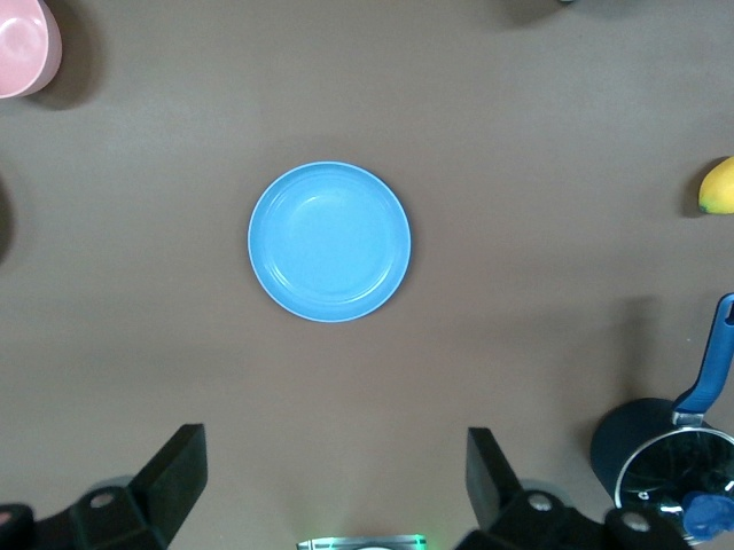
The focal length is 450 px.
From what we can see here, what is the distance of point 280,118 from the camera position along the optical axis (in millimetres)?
528

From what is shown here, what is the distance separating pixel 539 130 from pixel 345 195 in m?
0.244

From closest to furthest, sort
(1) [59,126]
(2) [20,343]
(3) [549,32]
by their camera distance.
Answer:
(3) [549,32], (1) [59,126], (2) [20,343]

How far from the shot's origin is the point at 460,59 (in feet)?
1.669

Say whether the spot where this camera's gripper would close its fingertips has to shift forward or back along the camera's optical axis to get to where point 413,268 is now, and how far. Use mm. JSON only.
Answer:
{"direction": "forward", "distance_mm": 402}

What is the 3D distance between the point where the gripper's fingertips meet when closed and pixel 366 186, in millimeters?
407

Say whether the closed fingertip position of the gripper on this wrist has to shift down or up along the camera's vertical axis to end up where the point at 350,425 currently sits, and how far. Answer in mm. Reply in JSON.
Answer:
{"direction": "down", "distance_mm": 148}

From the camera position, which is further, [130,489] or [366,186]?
[366,186]

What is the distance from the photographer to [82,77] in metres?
0.521

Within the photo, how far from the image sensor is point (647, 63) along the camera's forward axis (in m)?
0.506

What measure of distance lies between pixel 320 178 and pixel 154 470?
1.470ft

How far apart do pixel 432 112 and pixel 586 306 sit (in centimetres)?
31.5

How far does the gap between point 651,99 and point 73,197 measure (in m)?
0.712

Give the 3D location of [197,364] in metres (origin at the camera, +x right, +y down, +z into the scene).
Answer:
(-0.234, 0.120, 0.602)

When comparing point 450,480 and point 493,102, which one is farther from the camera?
point 450,480

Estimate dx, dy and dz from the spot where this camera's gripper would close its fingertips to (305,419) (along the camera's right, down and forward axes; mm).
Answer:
(-79, 140, 453)

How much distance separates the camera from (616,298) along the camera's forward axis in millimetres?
570

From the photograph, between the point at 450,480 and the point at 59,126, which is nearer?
the point at 59,126

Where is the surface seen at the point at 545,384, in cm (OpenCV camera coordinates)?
(23.8, 14.6, 59.9)

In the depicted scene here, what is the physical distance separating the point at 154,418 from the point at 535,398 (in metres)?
0.531

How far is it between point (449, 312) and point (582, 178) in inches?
9.09

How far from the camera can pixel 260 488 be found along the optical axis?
2.113 ft

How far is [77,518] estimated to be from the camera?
0.100 metres

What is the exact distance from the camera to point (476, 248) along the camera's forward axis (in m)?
0.559

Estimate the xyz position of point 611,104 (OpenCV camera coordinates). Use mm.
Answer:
(284, -202, 516)

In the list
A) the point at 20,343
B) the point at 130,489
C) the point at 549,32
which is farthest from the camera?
the point at 20,343

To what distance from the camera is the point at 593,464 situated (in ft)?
1.988
